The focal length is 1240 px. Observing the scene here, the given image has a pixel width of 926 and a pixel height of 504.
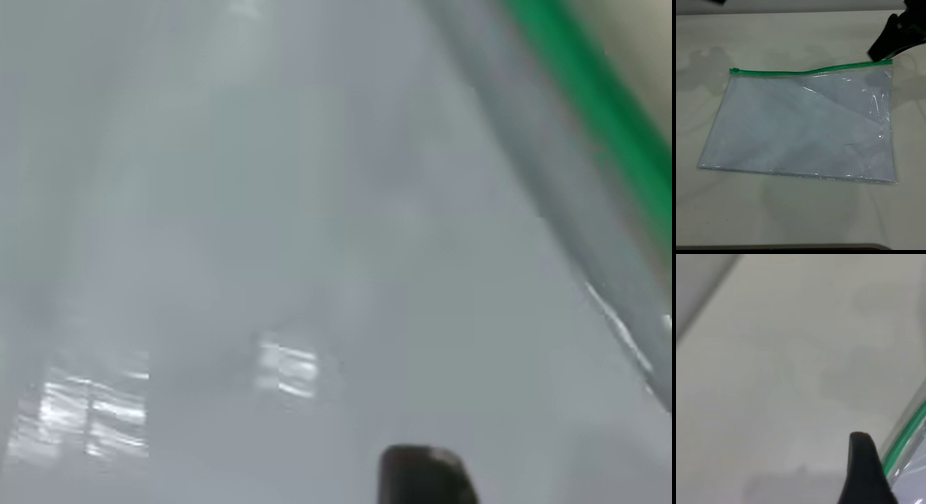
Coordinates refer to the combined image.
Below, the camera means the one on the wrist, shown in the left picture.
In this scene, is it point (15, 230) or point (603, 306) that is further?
point (15, 230)

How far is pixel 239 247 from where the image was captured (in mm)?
252

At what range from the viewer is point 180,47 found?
0.864 ft

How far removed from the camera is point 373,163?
0.24 meters

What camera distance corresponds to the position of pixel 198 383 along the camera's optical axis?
0.25 metres

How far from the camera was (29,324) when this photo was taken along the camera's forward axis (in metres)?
0.27

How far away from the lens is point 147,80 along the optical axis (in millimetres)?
266

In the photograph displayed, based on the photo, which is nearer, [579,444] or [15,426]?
[579,444]

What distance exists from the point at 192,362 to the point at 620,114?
0.316ft

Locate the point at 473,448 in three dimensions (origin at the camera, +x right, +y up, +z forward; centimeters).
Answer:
(2.4, -3.5, 22.8)

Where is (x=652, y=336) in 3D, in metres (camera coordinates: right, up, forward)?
(0.053, -0.014, 0.219)

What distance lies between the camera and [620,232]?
222 millimetres

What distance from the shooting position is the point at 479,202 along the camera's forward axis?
23.2cm

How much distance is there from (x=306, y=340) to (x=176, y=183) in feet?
0.15

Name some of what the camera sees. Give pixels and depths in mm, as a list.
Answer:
- bag (92,204): 269 mm
- green zipper (581,93): 227 mm
